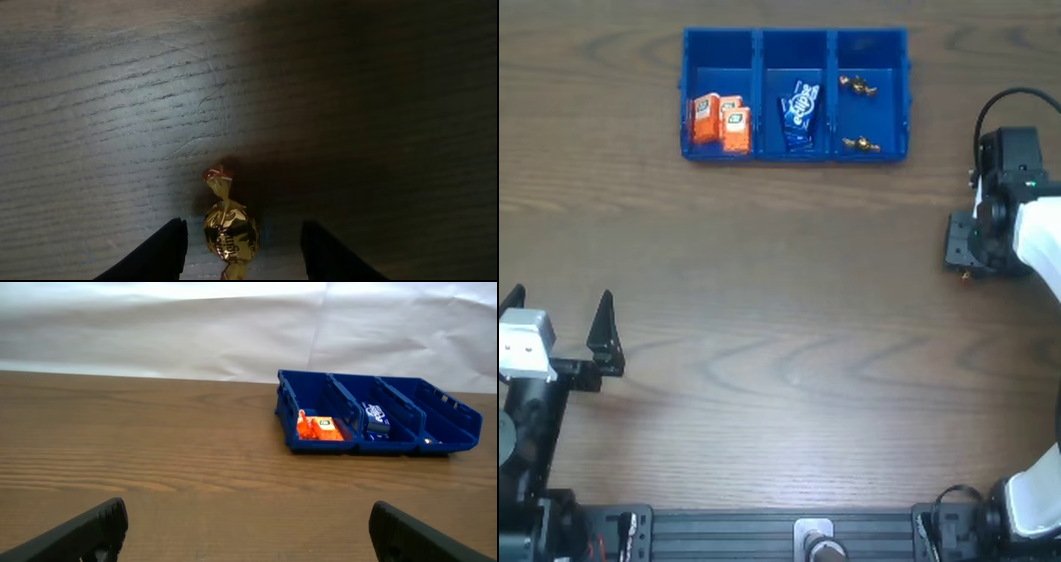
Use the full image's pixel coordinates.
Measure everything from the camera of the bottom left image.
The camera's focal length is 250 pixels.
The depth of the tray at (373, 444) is 38.2 centimetres.
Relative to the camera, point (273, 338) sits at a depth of 56.0 centimetres.
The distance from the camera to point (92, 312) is 51.7 centimetres.
